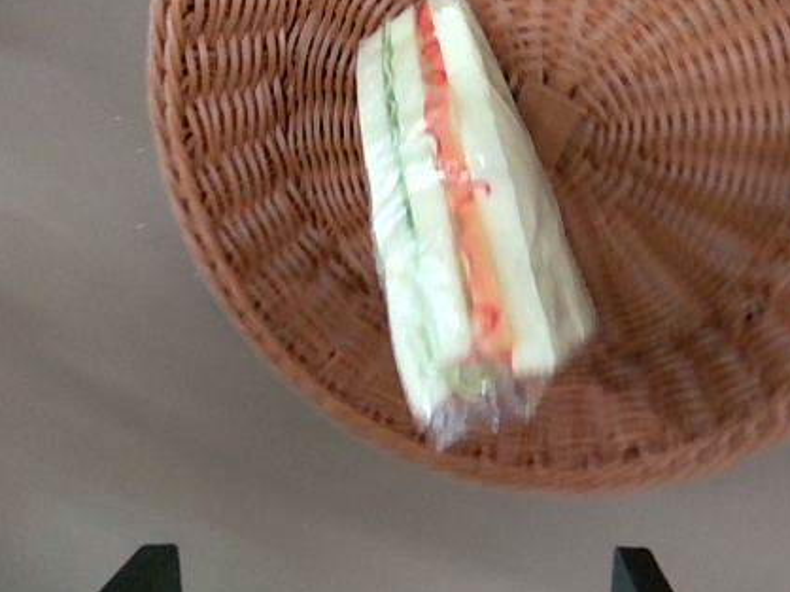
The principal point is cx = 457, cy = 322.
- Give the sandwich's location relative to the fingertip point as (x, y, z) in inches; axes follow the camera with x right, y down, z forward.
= (0.5, -3.1, 2.3)
